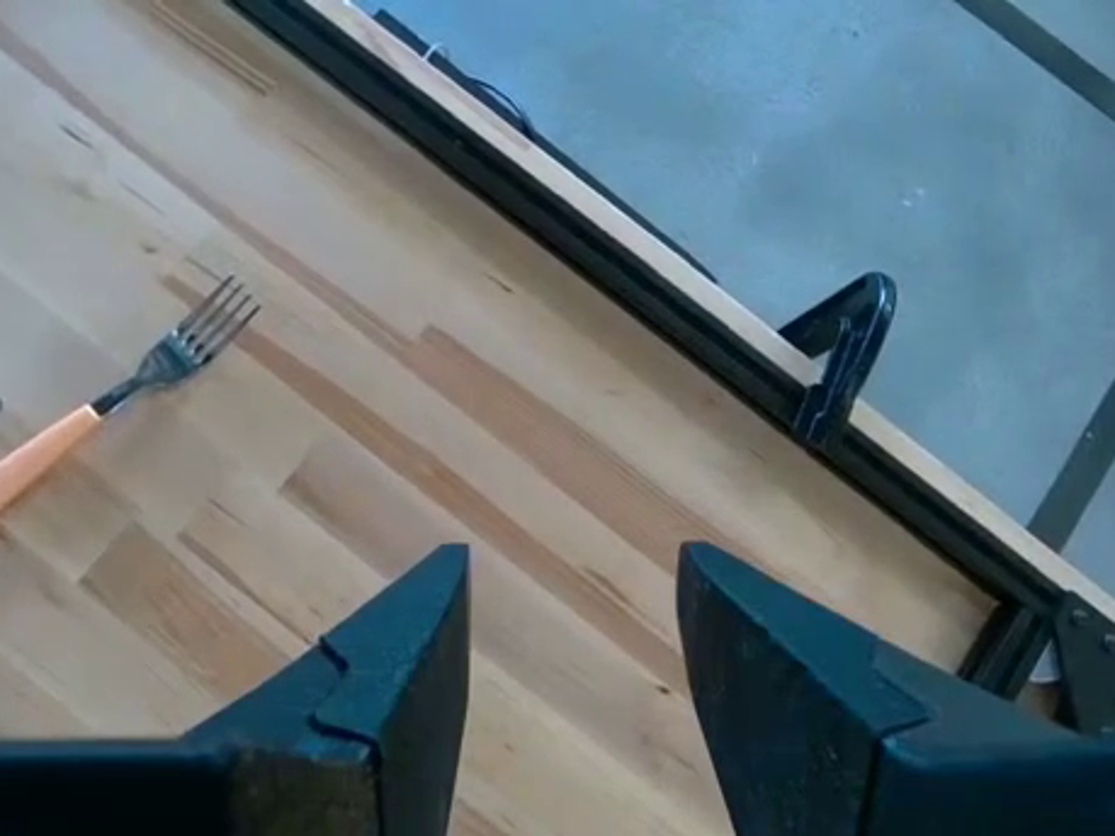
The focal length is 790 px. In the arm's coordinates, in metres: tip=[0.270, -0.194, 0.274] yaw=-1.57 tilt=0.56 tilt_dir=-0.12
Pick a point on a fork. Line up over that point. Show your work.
Fork: at (185, 351)
Where the gripper would land: (487, 591)
Gap right in the picture ≈ -0.152 m
Gap up in the picture ≈ 0.116 m
Picture right, in the arm's axes = (cos(yaw), sin(yaw)) = (cos(-1.57), sin(-1.57)) = (0.001, -1.000)
Picture up, in the arm's axes = (-sin(yaw), cos(yaw)) = (1.000, 0.001)
Move = gap right · picture right + gap up · picture up = -0.152 · (0.001, -1.000) + 0.116 · (1.000, 0.001) = (0.116, 0.152) m
Target = tip + move = (0.270, -0.194) + (0.116, 0.152) = (0.386, -0.042) m
Length of the move = √(0.116² + 0.152²) = 0.191 m
Already lined up (within 0.02 m)? 0.191 ≥ 0.02, so no
